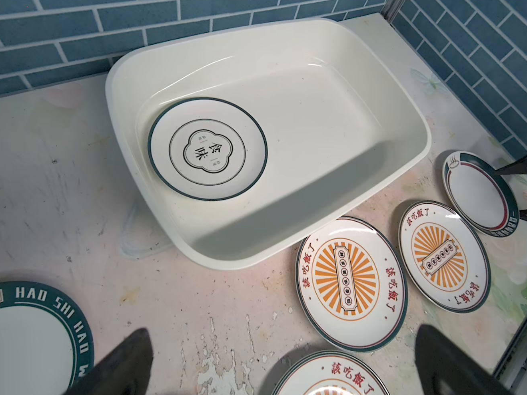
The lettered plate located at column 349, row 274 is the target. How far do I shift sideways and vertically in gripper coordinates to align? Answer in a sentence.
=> The alignment correction needed for the lettered plate located at column 349, row 274 in the gripper's own frame is 4.3 inches to the right and 8.5 inches down.
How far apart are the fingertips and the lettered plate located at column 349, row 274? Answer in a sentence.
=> The Euclidean distance from the gripper fingertips to the lettered plate located at column 349, row 274 is 13.7 inches.
